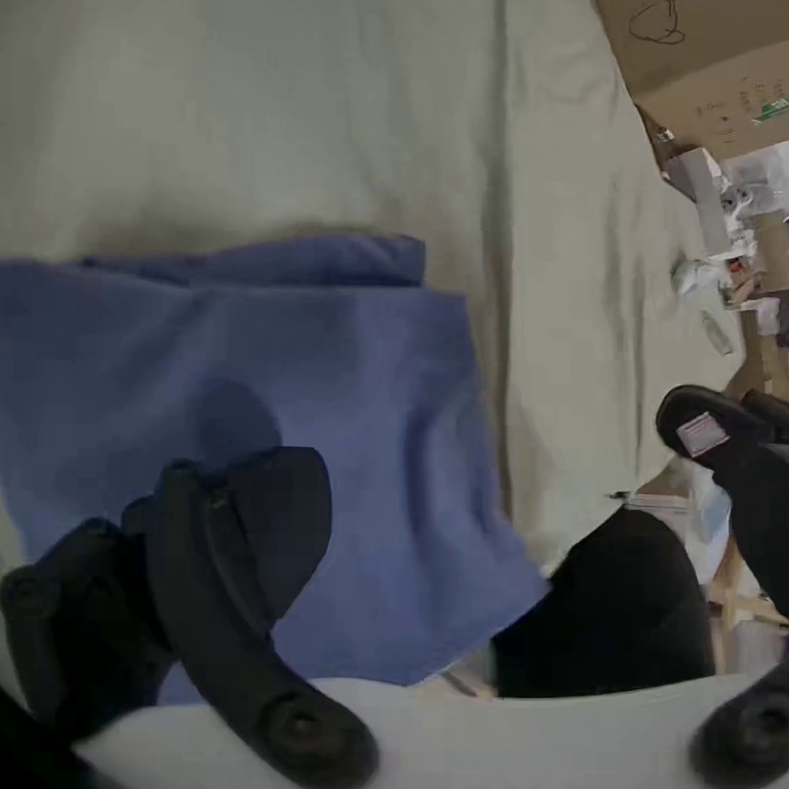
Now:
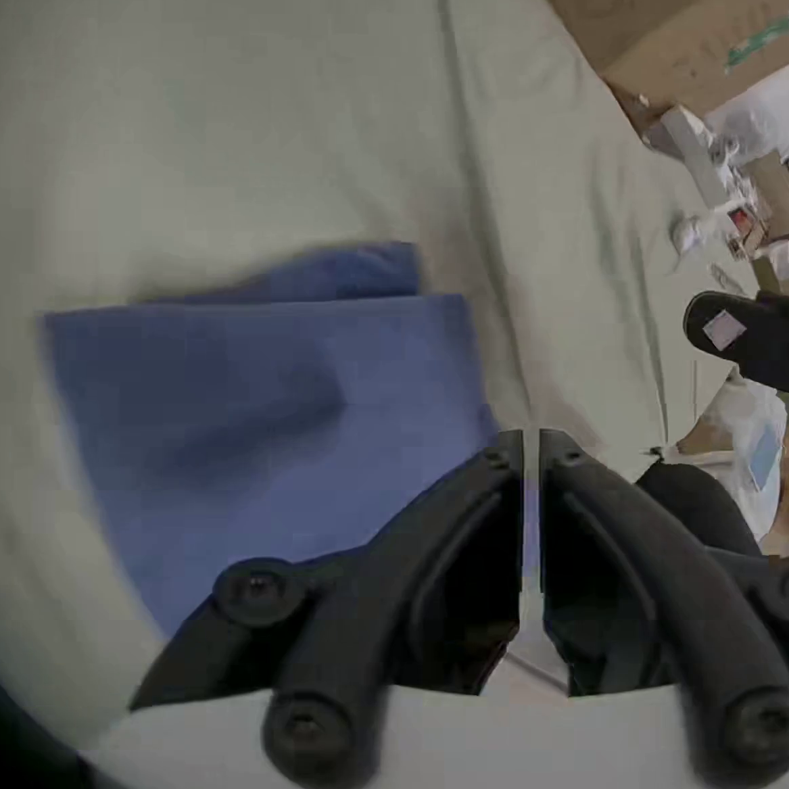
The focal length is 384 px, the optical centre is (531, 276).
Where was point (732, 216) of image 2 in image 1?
[729, 264]
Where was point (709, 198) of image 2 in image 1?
[712, 245]
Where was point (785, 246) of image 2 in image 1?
[772, 303]
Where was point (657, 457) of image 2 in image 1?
[622, 502]
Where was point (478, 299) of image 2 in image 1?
[478, 314]
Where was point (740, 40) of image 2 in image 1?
[778, 98]
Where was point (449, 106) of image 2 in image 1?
[486, 100]
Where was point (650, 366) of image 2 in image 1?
[630, 407]
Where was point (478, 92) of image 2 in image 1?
[517, 92]
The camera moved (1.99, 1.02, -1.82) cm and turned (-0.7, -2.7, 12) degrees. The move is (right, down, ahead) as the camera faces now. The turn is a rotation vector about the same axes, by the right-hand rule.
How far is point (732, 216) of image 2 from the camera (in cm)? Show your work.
Match in image 1: (729, 264)
Lens distortion: too large to triangulate
Estimated depth ≈ 100.4 cm
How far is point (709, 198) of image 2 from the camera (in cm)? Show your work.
Match in image 1: (712, 245)
Lens distortion: too large to triangulate
Estimated depth ≈ 86.3 cm
